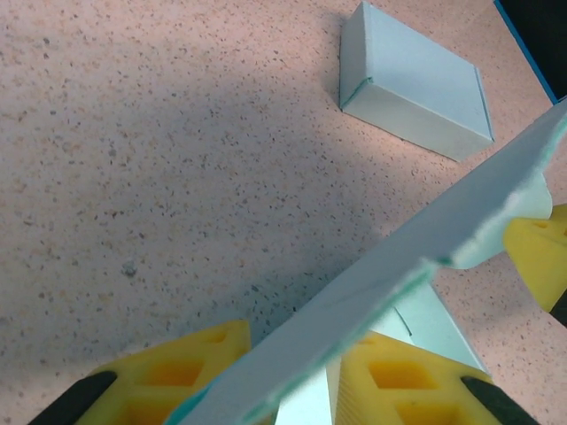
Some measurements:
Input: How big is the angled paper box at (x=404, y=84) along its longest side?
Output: 6.7 in
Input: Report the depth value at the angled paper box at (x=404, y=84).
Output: 11.6 in
